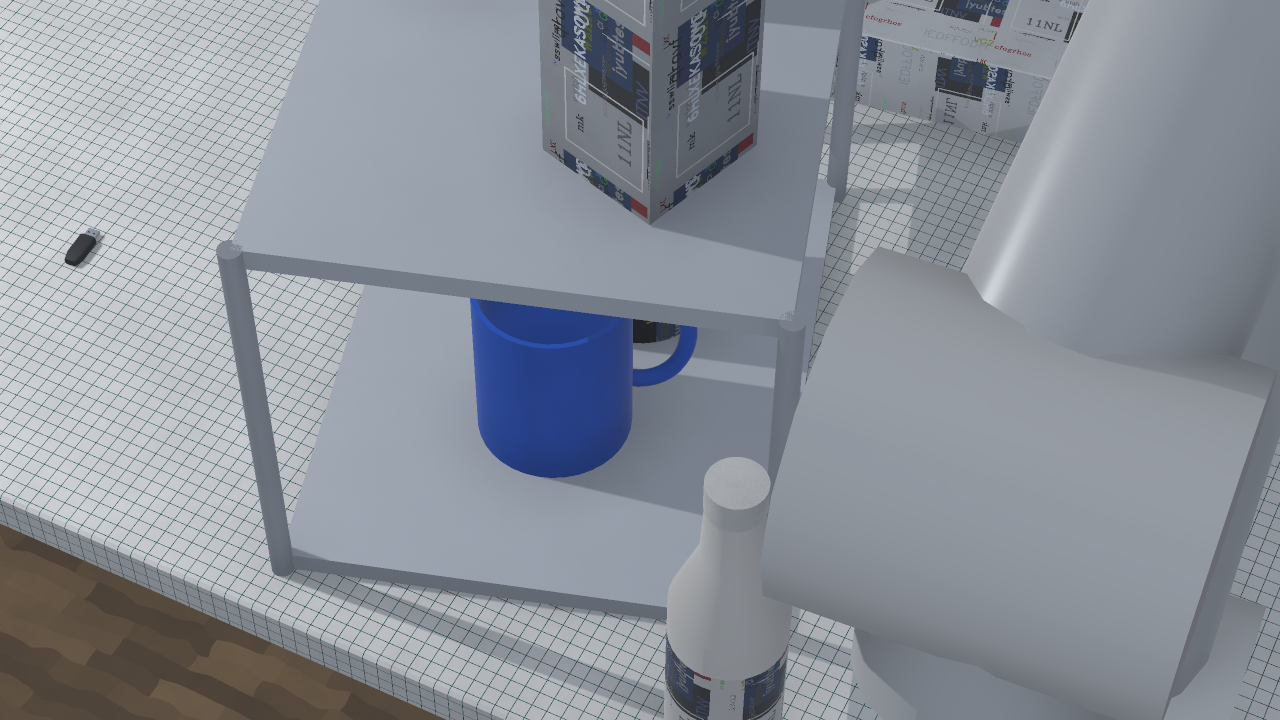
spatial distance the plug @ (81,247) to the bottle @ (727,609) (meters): 0.55
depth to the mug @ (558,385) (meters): 1.36
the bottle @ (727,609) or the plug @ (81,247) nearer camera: bottle
